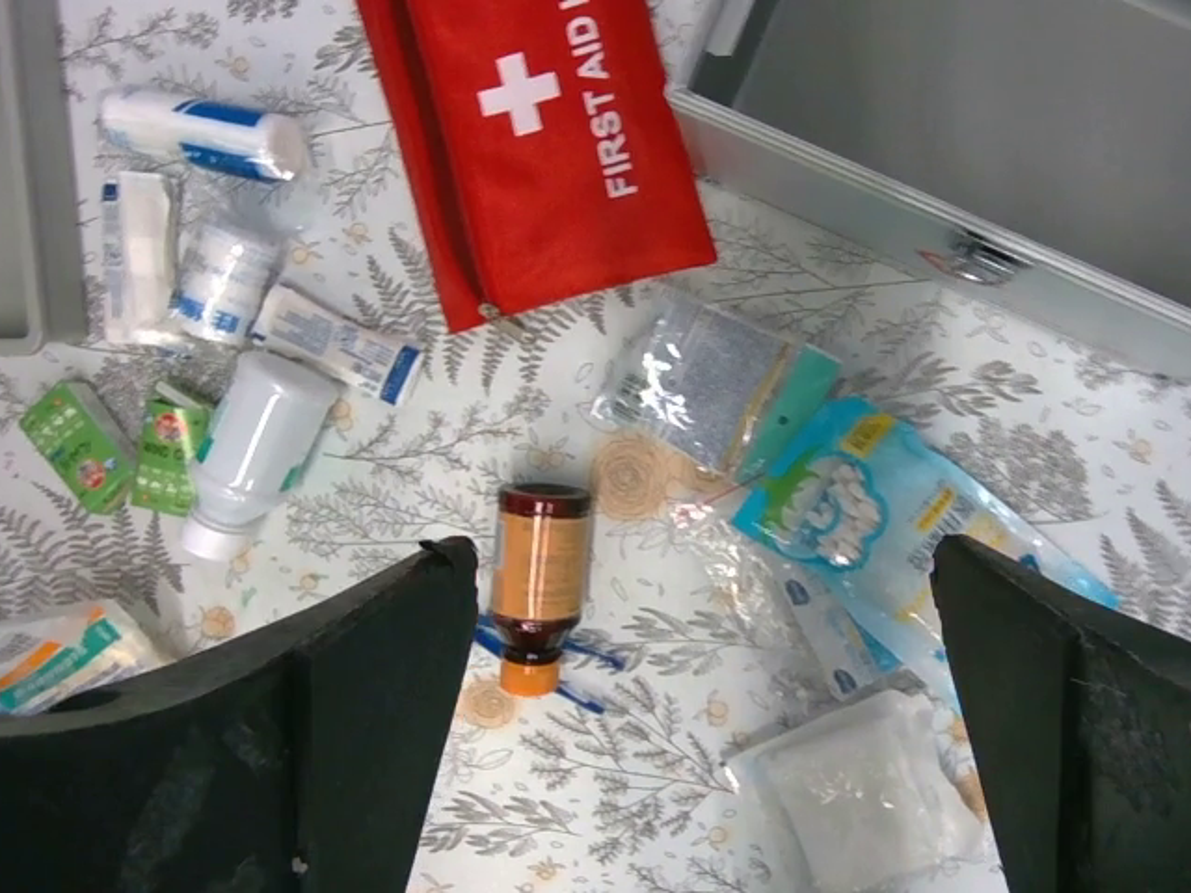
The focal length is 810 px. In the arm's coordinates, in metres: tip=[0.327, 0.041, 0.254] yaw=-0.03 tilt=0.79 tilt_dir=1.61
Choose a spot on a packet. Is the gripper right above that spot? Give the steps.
Packet: at (67, 426)
Where the gripper would land: (746, 450)
Error right in the picture ≈ -0.344 m
Error up in the picture ≈ 0.014 m
Picture right, in the arm's axes = (cos(yaw), sin(yaw)) = (cos(-0.03), sin(-0.03)) = (1.000, -0.030)
Picture up, in the arm's axes = (-sin(yaw), cos(yaw)) = (0.030, 1.000)
Move = error right × picture right + error up × picture up = -0.344 × (1.000, -0.030) + 0.014 × (0.030, 1.000) = (-0.344, 0.024) m
New position = tip + move = (0.327, 0.041) + (-0.344, 0.024) = (-0.017, 0.065) m
Distance to move = √((-0.344)² + 0.024²) = 0.345 m
Lined up (within 0.02 m)? 0.345 ≥ 0.02, so no
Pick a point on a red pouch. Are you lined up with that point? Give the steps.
Red pouch: at (523, 79)
Where the gripper would land: (746, 450)
Error right in the picture ≈ -0.102 m
Error up in the picture ≈ 0.174 m
Picture right, in the arm's axes = (cos(yaw), sin(yaw)) = (cos(-0.03), sin(-0.03)) = (1.000, -0.030)
Picture up, in the arm's axes = (-sin(yaw), cos(yaw)) = (0.030, 1.000)
Move = error right × picture right + error up × picture up = -0.102 × (1.000, -0.030) + 0.174 × (0.030, 1.000) = (-0.097, 0.177) m
New position = tip + move = (0.327, 0.041) + (-0.097, 0.177) = (0.230, 0.218) m
Distance to move = √((-0.097)² + 0.177²) = 0.202 m
Lined up (within 0.02 m)? 0.202 ≥ 0.02, so no
